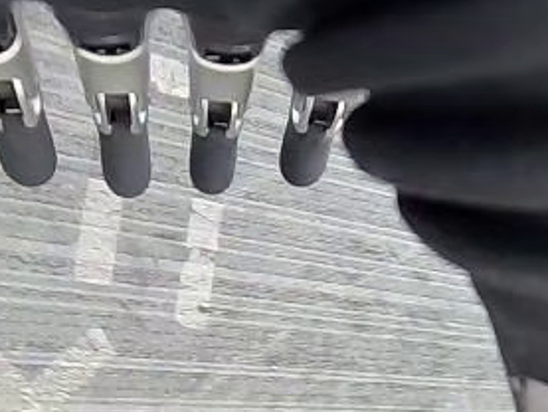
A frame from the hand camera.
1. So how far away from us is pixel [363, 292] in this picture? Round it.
Maybe 76 centimetres.
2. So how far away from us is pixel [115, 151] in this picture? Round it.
Maybe 16 centimetres.
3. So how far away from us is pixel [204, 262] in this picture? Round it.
Maybe 67 centimetres.
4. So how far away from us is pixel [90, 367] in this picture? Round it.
Maybe 62 centimetres.
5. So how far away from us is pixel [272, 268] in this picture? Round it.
Maybe 71 centimetres.
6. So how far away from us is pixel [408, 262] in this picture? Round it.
Maybe 80 centimetres.
